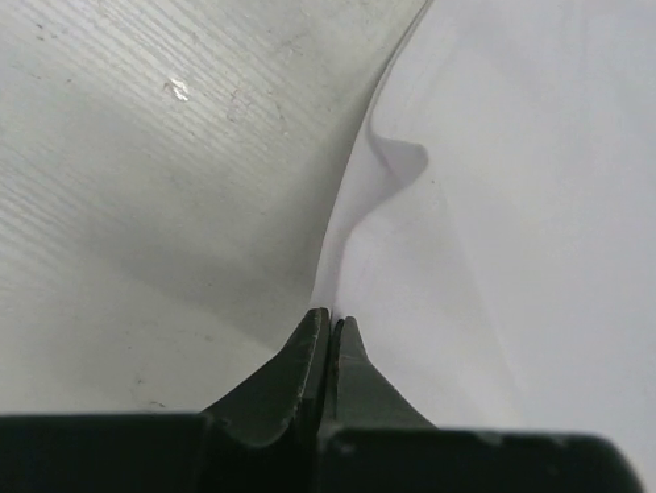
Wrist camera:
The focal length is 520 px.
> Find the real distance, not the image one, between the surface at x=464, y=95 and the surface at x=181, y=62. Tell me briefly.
Roughly 11.5 centimeters.
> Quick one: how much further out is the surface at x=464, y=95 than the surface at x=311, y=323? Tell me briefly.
8.8 centimeters more distance.
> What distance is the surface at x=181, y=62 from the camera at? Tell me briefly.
Roughly 17.8 centimeters from the viewpoint.
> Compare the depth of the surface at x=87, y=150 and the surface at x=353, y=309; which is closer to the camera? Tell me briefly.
The surface at x=87, y=150, it seems.
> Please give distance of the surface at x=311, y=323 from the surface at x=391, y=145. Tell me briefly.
Roughly 10.5 centimeters.
